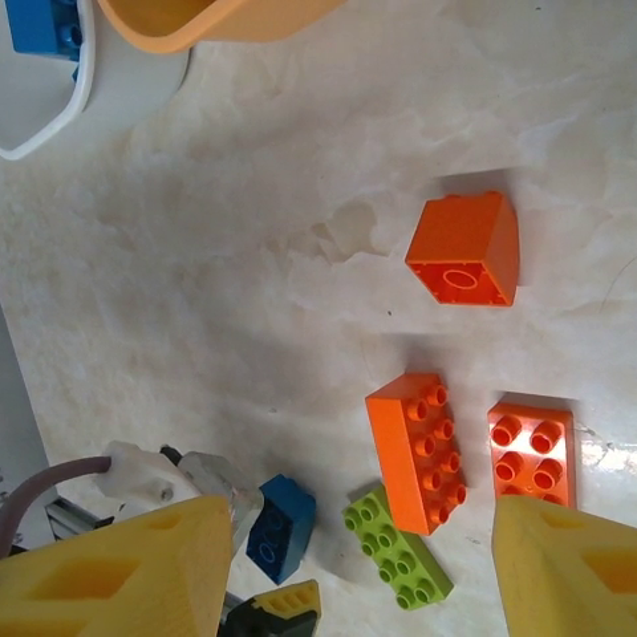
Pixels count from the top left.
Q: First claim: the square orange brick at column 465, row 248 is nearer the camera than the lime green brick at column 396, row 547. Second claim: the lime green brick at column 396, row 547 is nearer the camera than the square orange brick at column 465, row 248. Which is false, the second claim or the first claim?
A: the second claim
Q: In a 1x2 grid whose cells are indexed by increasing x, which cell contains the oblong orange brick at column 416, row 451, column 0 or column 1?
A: column 1
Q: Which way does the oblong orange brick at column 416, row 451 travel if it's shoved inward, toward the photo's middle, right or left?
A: left
